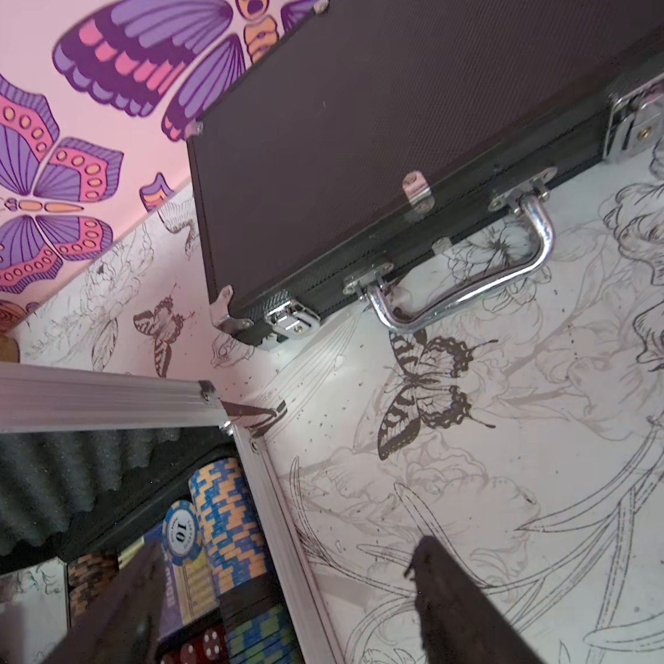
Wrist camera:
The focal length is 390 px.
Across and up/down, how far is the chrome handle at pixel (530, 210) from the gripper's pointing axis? Right: 13 cm, up: 5 cm.
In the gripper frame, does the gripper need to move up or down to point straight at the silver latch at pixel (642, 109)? Up.
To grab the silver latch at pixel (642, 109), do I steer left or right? Right.
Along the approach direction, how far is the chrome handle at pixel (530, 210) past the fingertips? Approx. 16 cm.
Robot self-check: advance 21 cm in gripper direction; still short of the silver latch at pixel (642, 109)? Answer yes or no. No.
